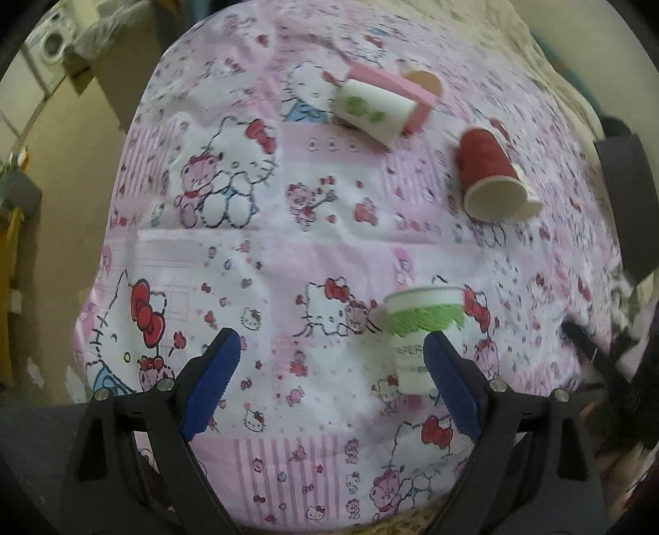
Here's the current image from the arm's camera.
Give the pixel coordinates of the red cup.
(490,181)
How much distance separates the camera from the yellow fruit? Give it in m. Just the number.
Can't see any yellow fruit.
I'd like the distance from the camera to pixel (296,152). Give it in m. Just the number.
0.257
